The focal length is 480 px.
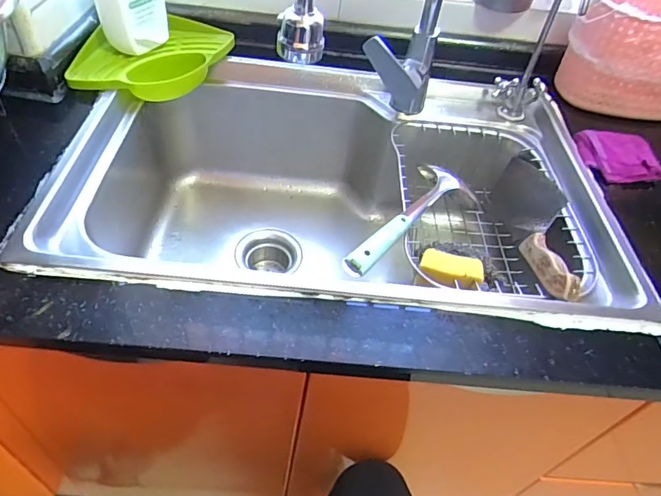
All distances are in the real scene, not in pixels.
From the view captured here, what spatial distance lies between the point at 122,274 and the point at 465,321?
13.56 inches

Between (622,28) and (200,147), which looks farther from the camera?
(200,147)

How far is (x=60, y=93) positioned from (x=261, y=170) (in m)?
0.35

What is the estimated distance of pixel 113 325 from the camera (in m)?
0.44

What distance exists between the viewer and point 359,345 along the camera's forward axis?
46.0 cm

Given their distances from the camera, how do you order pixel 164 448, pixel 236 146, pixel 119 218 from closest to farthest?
pixel 119 218, pixel 236 146, pixel 164 448

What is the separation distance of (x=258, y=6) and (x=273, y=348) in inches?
23.43

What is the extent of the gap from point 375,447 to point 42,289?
1.725 feet

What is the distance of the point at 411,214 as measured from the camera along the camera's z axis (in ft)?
1.91

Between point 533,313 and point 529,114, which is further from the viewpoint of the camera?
point 529,114

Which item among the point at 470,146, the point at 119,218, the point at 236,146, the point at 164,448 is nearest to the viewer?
the point at 119,218

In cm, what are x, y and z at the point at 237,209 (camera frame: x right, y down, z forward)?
(-17.7, -7.3, 90.1)

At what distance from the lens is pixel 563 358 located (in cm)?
48.1

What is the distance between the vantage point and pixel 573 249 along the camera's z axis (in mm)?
622

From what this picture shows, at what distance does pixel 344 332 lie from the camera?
0.47 m

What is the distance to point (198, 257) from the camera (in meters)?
0.90

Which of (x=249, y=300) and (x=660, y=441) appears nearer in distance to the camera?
(x=249, y=300)

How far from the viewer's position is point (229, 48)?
759 mm

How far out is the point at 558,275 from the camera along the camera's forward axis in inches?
21.25

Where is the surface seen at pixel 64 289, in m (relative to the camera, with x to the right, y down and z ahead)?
(-0.257, 0.040, 0.456)

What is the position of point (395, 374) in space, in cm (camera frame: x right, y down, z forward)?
(5.9, 11.7, 45.3)

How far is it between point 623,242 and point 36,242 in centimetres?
66.3

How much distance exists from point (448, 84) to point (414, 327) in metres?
0.53
